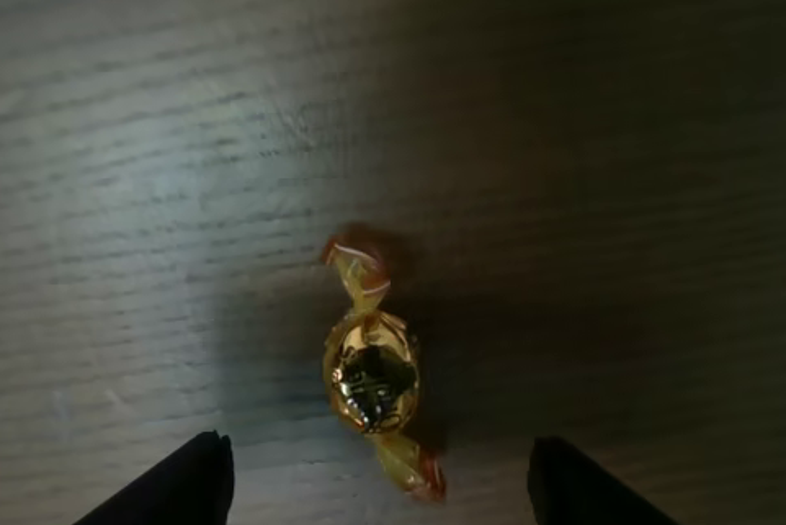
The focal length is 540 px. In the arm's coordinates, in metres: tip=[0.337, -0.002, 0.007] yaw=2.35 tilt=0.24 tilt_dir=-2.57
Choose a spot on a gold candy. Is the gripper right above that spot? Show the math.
Gold candy: pixel (376, 375)
Spot straight below the gripper: (388, 426)
Gap right in the image ~ -0.002 m
Gap up in the image ~ 0.011 m
Image right, in the arm's axes = (cos(yaw), sin(yaw)) = (cos(2.35), sin(2.35)) = (-0.703, 0.711)
Image up, in the arm's axes = (-sin(yaw), cos(yaw)) = (-0.711, -0.703)
Move = gap right * image right + gap up * image up = -0.002 * (-0.703, 0.711) + 0.011 * (-0.711, -0.703) = (-0.006, -0.009) m
Goal = tip + move = (0.337, -0.002) + (-0.006, -0.009) = (0.331, -0.011) m
Distance to move = sqrt((-0.006)**2 + (-0.009)**2) = 0.011 m
Lined up (within 0.02 m)? 0.011 < 0.02, so yes
